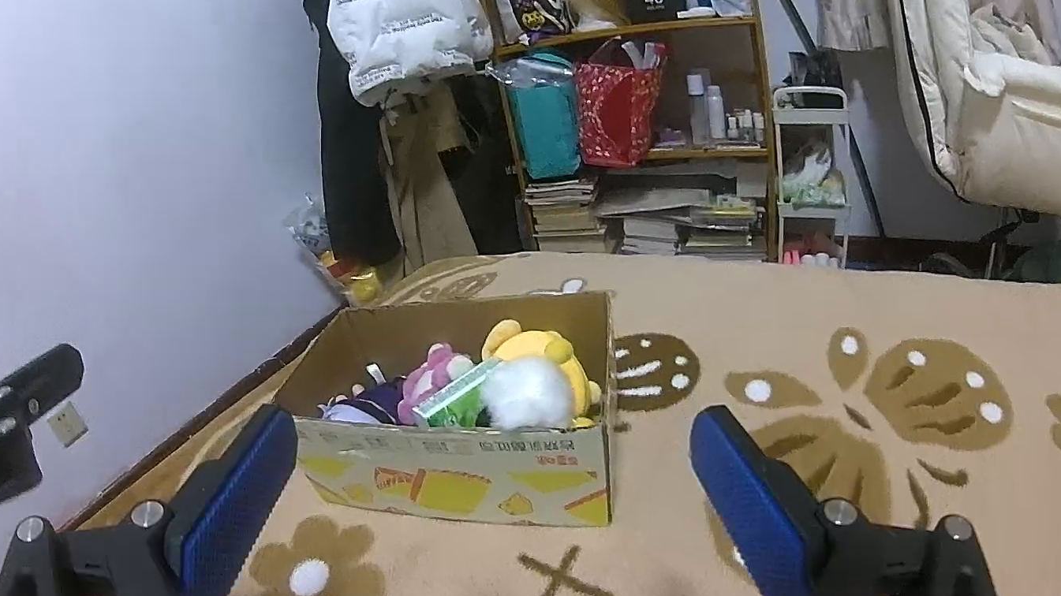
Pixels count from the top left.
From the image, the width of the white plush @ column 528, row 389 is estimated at 5 cm.
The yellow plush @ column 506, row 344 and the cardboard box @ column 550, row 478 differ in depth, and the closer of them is the cardboard box.
